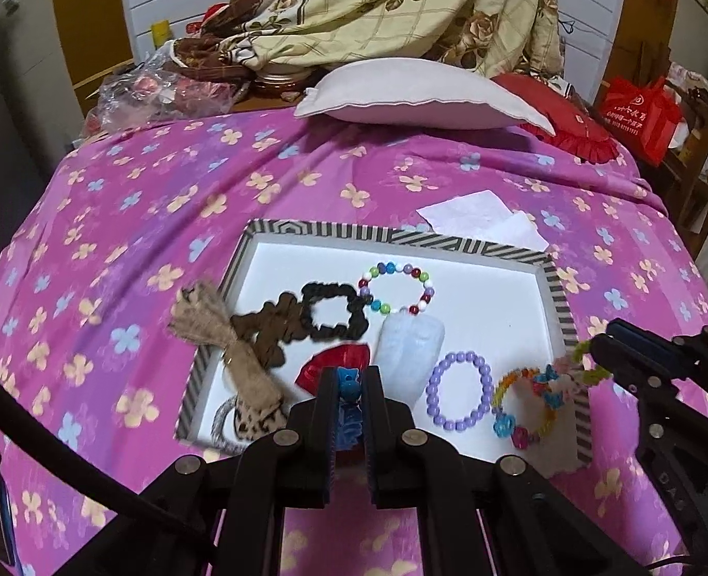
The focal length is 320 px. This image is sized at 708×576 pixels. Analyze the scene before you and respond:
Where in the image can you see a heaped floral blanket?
[403, 3]

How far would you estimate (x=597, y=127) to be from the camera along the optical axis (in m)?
0.516

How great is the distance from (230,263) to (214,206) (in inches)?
5.78

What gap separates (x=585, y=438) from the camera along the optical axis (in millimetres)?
191

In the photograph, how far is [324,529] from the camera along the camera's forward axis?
0.186 meters

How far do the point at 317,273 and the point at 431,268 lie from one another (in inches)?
4.68

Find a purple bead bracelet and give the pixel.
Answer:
(460, 391)

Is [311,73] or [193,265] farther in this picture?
[311,73]

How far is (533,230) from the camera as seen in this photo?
0.368 metres

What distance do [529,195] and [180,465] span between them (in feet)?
1.707

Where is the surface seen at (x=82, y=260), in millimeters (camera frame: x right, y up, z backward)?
(-387, 42, -330)

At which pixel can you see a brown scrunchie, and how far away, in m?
(268, 330), 0.259 m

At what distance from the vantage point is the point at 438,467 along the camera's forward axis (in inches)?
2.52

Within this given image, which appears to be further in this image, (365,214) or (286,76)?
(286,76)

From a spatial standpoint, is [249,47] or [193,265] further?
[249,47]

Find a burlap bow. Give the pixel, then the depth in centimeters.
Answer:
(227, 339), 22.8 centimeters

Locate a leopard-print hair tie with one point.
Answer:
(253, 422)

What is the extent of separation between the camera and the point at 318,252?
0.336m

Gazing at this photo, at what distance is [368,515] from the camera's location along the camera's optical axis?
0.194 meters

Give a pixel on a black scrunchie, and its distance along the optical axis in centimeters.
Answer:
[332, 312], 29.5 centimeters

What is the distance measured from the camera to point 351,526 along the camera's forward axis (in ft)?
0.618

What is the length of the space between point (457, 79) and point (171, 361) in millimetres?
546

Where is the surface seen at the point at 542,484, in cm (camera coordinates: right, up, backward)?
(4.4, -4.5, -5.3)
